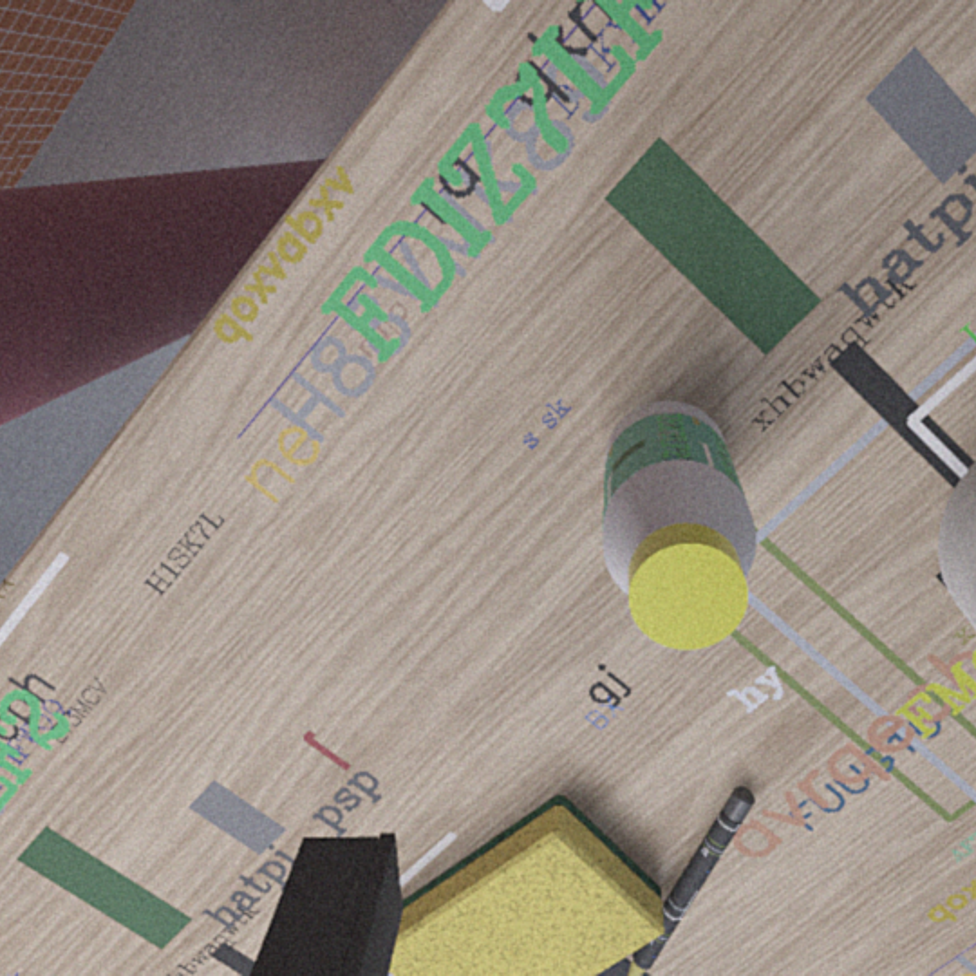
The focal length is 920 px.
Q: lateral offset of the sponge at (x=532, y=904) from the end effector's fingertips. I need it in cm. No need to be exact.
The lateral move that lines the hand up with the sponge at (x=532, y=904) is 4 centimetres left.
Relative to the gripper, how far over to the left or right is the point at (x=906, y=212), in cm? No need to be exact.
The off-center distance of the point at (x=906, y=212) from the gripper centerline is 9 centimetres right.
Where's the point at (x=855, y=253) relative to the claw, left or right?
The side of the gripper that the point at (x=855, y=253) is on is the right.
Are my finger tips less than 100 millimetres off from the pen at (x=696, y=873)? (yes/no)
no
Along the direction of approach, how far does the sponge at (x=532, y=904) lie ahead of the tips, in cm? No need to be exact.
The approach depth from the fingertips to the sponge at (x=532, y=904) is about 18 centimetres.
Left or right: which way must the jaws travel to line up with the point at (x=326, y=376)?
In the photo, the point at (x=326, y=376) is found to the left of the gripper.
